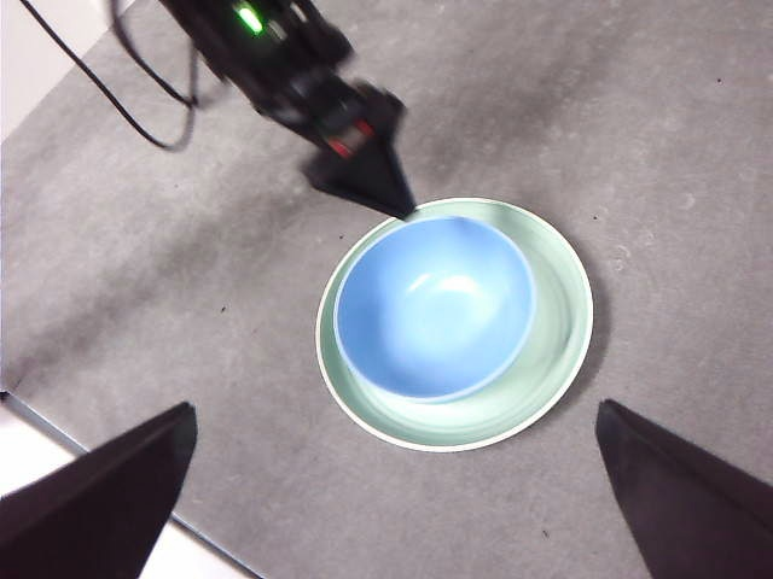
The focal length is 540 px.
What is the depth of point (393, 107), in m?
0.31
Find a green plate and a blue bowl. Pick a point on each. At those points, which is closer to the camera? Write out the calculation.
Green plate: at (481, 419), depth ≈ 36.3 cm
Blue bowl: at (433, 316), depth ≈ 41.6 cm
Compare the depths: 36.3 < 41.6
Closer to the camera: green plate
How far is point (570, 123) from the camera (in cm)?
46.9
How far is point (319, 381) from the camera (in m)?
0.42
